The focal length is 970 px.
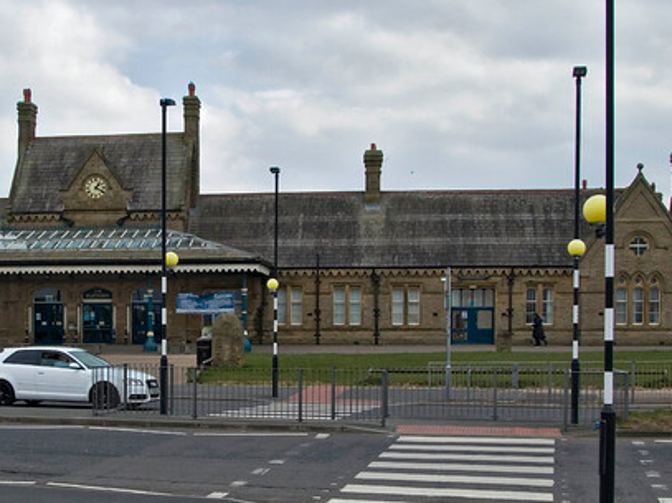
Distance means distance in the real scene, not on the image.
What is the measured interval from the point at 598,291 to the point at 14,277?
29.9 m

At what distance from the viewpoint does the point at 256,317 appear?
5084cm

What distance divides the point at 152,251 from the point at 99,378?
904 inches

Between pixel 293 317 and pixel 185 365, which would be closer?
pixel 185 365

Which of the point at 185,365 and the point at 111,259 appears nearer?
the point at 185,365

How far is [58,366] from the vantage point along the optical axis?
23.3 m

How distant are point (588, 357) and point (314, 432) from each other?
22260mm

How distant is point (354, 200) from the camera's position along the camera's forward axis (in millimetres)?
55496

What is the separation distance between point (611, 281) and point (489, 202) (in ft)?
145

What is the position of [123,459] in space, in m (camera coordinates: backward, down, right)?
(-15.20, 3.36, -3.44)

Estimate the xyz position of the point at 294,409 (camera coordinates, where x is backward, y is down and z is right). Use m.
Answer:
(-21.61, 3.57, -0.93)

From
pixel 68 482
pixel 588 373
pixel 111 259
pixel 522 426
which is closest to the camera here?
pixel 68 482

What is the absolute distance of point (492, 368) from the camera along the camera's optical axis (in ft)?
76.8

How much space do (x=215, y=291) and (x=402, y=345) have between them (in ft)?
33.0

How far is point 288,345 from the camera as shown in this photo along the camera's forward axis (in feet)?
163

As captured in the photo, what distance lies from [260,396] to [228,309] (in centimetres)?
2047

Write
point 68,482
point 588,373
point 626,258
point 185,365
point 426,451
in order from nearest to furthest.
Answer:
point 68,482 < point 426,451 < point 588,373 < point 185,365 < point 626,258

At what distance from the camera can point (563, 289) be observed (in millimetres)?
51660

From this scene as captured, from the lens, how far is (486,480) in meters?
13.5

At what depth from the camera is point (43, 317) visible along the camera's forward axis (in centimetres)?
4794

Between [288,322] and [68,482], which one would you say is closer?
[68,482]

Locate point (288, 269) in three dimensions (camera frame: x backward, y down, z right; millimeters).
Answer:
(-51337, 978, -2567)

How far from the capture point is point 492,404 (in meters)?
21.4
